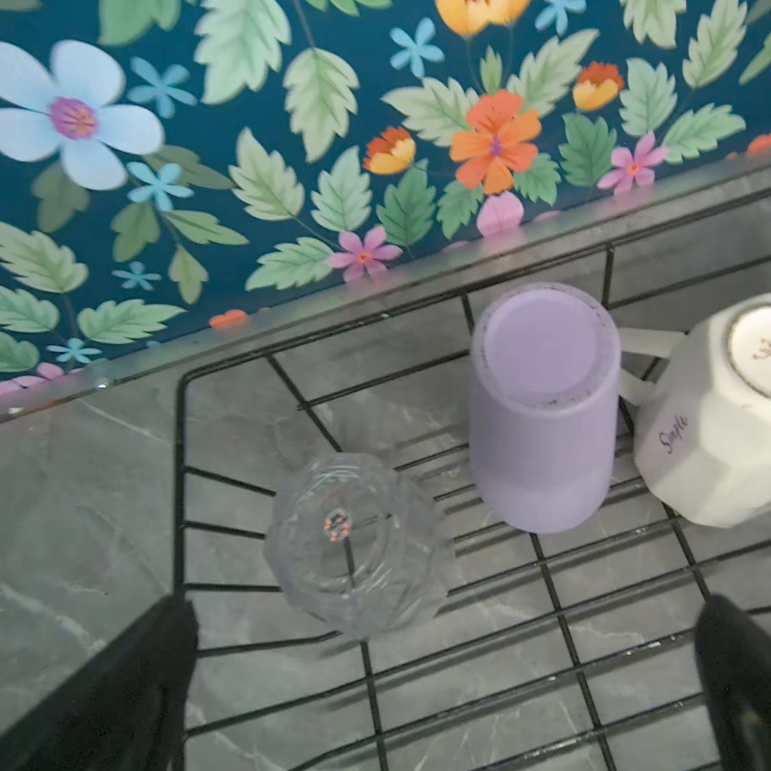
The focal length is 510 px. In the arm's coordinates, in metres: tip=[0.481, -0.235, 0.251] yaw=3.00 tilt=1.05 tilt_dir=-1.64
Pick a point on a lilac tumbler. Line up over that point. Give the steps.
Lilac tumbler: at (548, 344)
Going straight down, the gripper lands at: (499, 667)
Error right in the picture ≈ 0.030 m
Error up in the picture ≈ 0.099 m
Picture right, in the arm's axes = (cos(yaw), sin(yaw)) = (cos(3.00), sin(3.00)) = (-0.990, 0.141)
Picture up, in the arm's axes = (-sin(yaw), cos(yaw)) = (-0.141, -0.990)
Move = error right × picture right + error up × picture up = 0.030 × (-0.990, 0.141) + 0.099 × (-0.141, -0.990) = (-0.044, -0.094) m
Target = tip + move = (0.481, -0.235) + (-0.044, -0.094) = (0.437, -0.329) m
Length of the move = √((-0.044)² + (-0.094)²) = 0.104 m
Lined up before moving (within 0.02 m)? 0.104 ≥ 0.02, so no
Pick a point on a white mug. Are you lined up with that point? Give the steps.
White mug: at (750, 411)
Going straight down, the gripper lands at: (499, 667)
Error right in the picture ≈ 0.109 m
Error up in the picture ≈ 0.077 m
Picture right, in the arm's axes = (cos(yaw), sin(yaw)) = (cos(3.00), sin(3.00)) = (-0.990, 0.141)
Picture up, in the arm's axes = (-sin(yaw), cos(yaw)) = (-0.141, -0.990)
Move = error right × picture right + error up × picture up = 0.109 × (-0.990, 0.141) + 0.077 × (-0.141, -0.990) = (-0.119, -0.061) m
Target = tip + move = (0.481, -0.235) + (-0.119, -0.061) = (0.362, -0.296) m
Length of the move = √((-0.119)² + (-0.061)²) = 0.134 m
Lined up (within 0.02 m)? 0.134 ≥ 0.02, so no
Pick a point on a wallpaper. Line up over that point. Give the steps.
Wallpaper: at (119, 108)
Going straight down, the gripper lands at: (499, 667)
Error right in the picture ≈ -0.196 m
Error up in the picture ≈ 0.249 m
Picture right, in the arm's axes = (cos(yaw), sin(yaw)) = (cos(3.00), sin(3.00)) = (-0.990, 0.141)
Picture up, in the arm's axes = (-sin(yaw), cos(yaw)) = (-0.141, -0.990)
Move = error right × picture right + error up × picture up = -0.196 × (-0.990, 0.141) + 0.249 × (-0.141, -0.990) = (0.159, -0.274) m
Target = tip + move = (0.481, -0.235) + (0.159, -0.274) = (0.640, -0.509) m
Length of the move = √(0.159² + (-0.274)²) = 0.317 m
Lined up before moving (within 0.02 m)? 0.317 ≥ 0.02, so no
